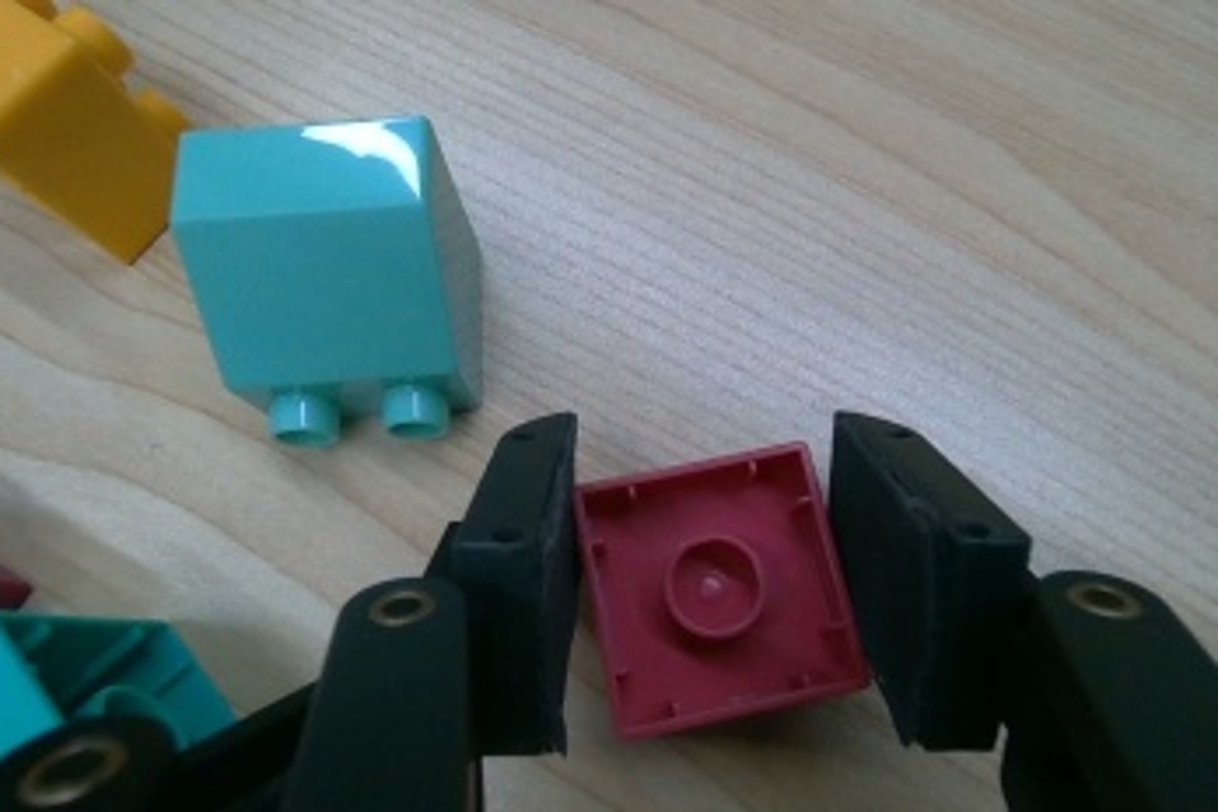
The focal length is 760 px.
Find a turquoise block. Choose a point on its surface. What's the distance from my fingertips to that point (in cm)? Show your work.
Where the fingertips would meet: at (699, 464), depth ≈ 11.2 cm
Turquoise block: at (330, 246), depth ≈ 9.3 cm
Ahead = object depth - fingertip depth = 9.3 - 11.2 = -1.9 cm
Right of the fingertips ≈ -4.6 cm
Down from the fingertips ≈ -2.8 cm
Distance = sqrt(ahead^2 + right^2 + down^2) = sqrt((-1.9)^2 + (-4.6)^2 + (-2.8)^2) = 5.7 cm
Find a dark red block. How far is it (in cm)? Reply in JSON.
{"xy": [719, 607], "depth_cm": 8.4}
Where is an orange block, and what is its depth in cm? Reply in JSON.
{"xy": [29, 106], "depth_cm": 9.9}
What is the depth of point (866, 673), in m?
0.080
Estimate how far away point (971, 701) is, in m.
0.071
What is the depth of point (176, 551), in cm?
11.1
